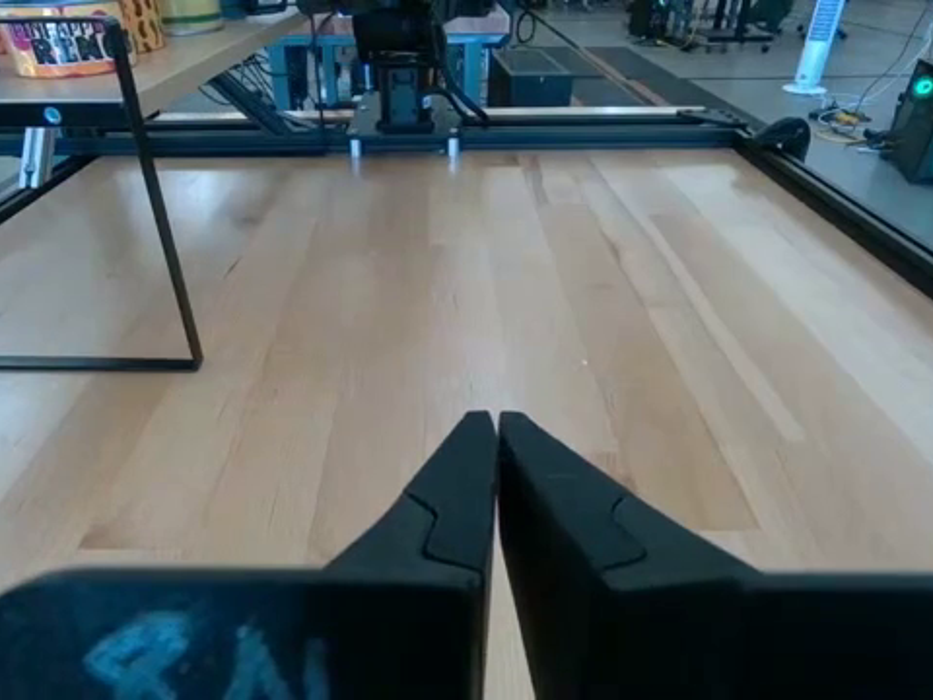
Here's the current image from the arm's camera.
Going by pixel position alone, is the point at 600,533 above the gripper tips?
no
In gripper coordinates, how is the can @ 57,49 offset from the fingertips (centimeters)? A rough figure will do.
20 cm to the left, 8 cm up, 25 cm forward
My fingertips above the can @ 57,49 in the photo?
no
